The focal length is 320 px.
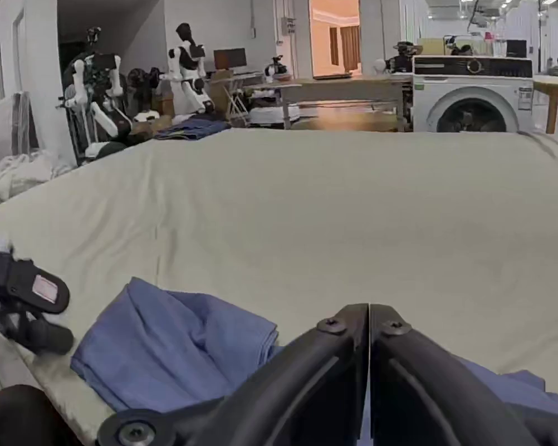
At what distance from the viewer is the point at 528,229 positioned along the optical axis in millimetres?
362

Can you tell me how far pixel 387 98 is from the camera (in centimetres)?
151.2

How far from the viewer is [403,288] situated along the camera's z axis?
1.098 feet

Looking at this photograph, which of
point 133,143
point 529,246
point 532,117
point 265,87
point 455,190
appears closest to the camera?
point 529,246

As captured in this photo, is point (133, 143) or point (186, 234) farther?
point (133, 143)

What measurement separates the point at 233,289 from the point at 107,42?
651.6 centimetres

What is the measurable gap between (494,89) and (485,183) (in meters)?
0.92

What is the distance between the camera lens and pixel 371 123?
1846 millimetres

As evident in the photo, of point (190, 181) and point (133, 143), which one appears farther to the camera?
point (133, 143)

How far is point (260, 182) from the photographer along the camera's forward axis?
70.7cm

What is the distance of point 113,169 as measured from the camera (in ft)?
3.19

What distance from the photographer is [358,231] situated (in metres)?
0.46

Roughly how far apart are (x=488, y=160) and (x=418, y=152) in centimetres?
19.4

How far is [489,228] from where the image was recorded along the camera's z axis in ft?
1.30

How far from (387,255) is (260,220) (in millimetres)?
229

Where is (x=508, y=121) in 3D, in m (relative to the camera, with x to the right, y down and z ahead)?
(1.029, -0.443, 1.112)

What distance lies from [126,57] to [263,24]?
274.9cm

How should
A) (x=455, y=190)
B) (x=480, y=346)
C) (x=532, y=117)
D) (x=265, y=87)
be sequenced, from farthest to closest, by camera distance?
(x=265, y=87), (x=532, y=117), (x=455, y=190), (x=480, y=346)

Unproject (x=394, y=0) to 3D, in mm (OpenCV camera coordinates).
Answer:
(2015, -4226, 4706)

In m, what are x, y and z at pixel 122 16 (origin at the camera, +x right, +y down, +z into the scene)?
(-3.093, -3.433, 4.550)

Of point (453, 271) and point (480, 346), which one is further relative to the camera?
point (453, 271)

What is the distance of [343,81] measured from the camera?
1.52m

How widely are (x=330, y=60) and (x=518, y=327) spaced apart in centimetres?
707.6
